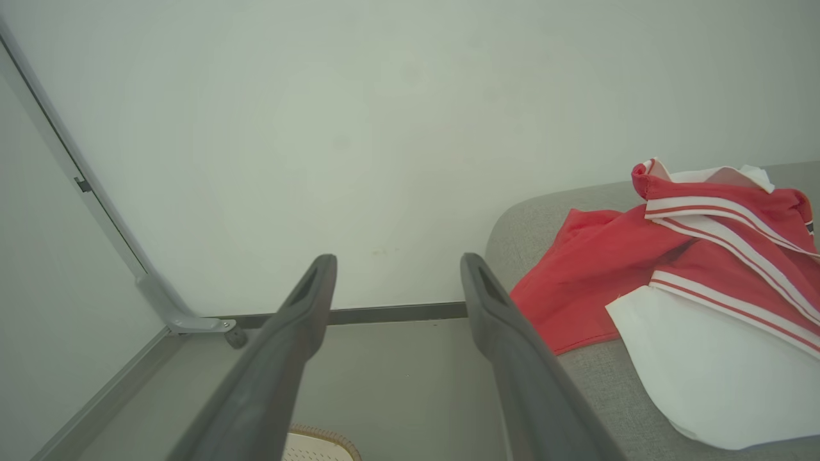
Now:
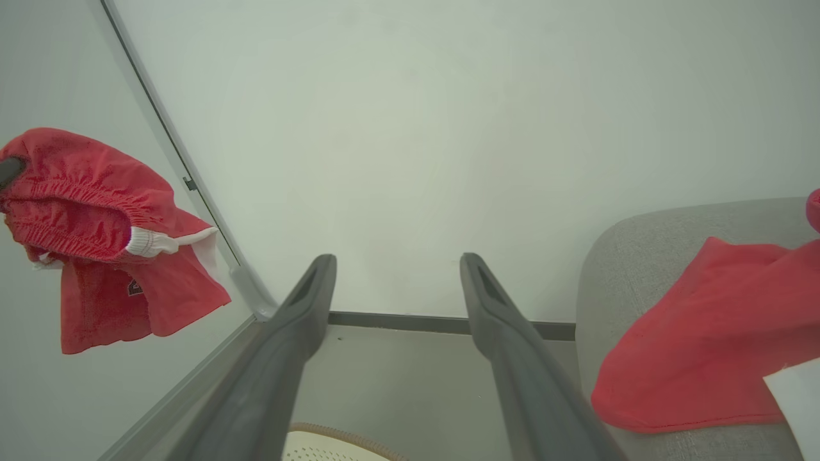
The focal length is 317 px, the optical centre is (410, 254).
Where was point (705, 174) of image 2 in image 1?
[577, 164]
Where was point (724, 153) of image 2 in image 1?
[589, 146]
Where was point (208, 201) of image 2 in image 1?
[106, 203]
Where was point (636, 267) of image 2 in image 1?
[522, 240]
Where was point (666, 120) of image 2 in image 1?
[544, 119]
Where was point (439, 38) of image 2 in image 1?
[348, 40]
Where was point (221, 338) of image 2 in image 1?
[130, 354]
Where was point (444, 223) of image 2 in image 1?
[365, 215]
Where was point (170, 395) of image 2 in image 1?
[74, 421]
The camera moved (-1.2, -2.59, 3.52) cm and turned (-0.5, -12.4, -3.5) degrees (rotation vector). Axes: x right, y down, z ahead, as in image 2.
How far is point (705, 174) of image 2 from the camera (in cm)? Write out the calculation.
In image 1: (577, 164)
Lens distortion: too large to triangulate
Depth: about 43.9 cm
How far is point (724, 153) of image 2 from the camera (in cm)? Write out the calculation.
In image 1: (589, 146)
Lens distortion: too large to triangulate
Depth: about 41.8 cm
